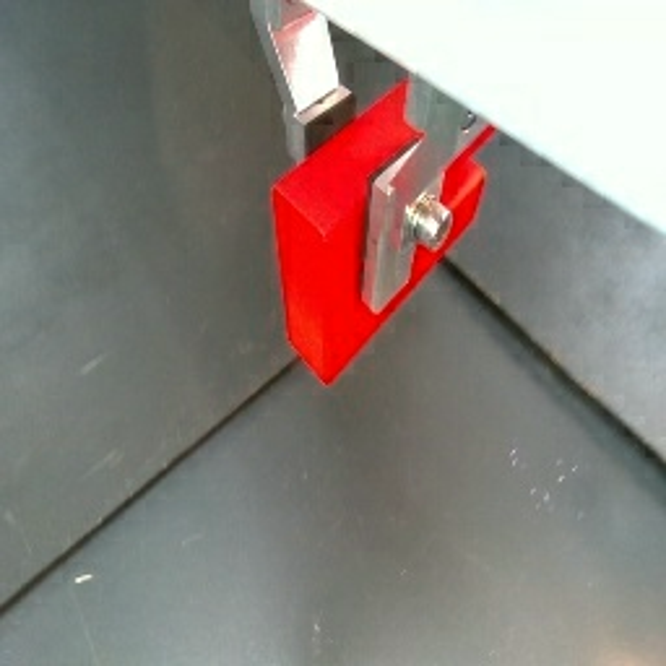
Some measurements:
Give me the difference in range between the spot at pixel (500, 139) and the spot at pixel (513, 604), the first being farther.
a. 488 millimeters
b. 260 millimeters
c. 73 millimeters
d. 138 millimeters
c.
Is it more than 80 millimeters from the camera to the spot at pixel (123, 159)?
a. No
b. Yes
b.
If you measured from the camera, how much farther would the spot at pixel (399, 464) be than the spot at pixel (110, 370)?
28 millimeters
What depth does the camera see the spot at pixel (139, 212) at?
a. 342 millimeters
b. 1130 millimeters
c. 188 millimeters
d. 622 millimeters
c.
